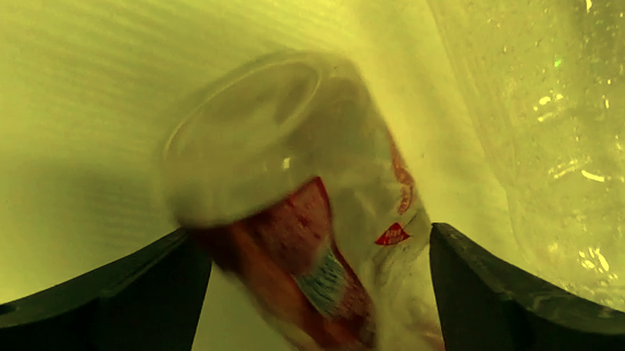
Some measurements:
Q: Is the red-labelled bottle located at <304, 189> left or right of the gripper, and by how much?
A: Left: 3 mm
